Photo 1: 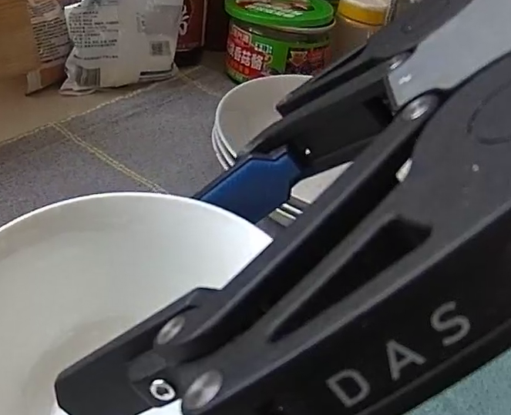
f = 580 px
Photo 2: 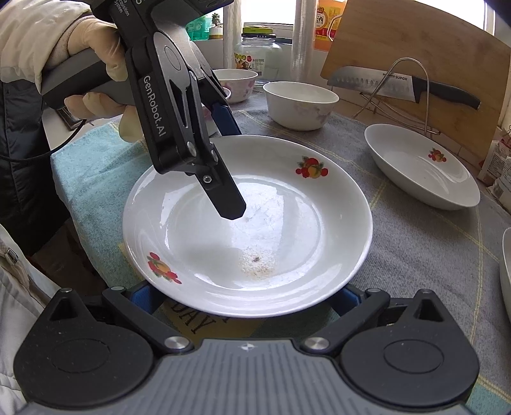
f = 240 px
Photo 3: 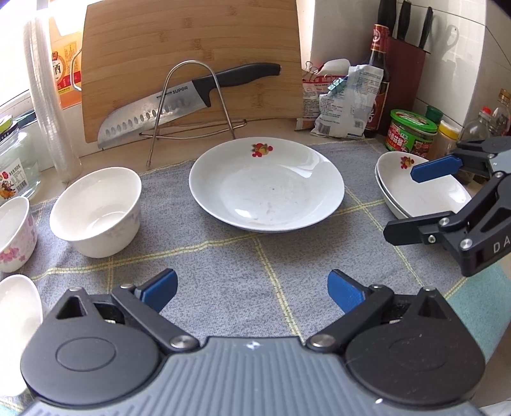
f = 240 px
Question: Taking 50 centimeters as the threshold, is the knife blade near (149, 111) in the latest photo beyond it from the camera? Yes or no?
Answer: No

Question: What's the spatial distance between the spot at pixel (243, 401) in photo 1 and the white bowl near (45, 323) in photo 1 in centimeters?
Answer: 11.6 centimeters

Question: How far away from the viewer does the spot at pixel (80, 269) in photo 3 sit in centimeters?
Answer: 19.9 centimeters

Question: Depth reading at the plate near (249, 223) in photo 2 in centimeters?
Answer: 16.9 centimeters

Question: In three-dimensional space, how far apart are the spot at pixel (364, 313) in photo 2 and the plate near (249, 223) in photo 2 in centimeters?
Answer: 11.0 centimeters

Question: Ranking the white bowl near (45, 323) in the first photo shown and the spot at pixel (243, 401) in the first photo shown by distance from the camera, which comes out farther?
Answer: The white bowl near (45, 323) in the first photo shown

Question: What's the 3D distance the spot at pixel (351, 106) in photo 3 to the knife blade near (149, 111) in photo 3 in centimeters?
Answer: 34.2 centimeters

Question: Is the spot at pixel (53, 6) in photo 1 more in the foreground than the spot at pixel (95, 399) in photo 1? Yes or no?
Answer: No

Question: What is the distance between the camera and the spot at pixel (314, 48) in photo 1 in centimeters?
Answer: 51.3 centimeters

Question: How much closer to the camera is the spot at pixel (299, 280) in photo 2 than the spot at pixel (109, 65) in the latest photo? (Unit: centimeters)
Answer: 12.3 centimeters

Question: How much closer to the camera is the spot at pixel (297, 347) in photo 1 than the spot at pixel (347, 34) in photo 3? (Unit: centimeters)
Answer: 30.5 centimeters

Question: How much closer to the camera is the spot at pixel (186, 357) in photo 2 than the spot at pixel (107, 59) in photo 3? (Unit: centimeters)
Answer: 20.1 centimeters

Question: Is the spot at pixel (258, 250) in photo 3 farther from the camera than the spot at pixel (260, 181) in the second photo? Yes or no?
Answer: Yes

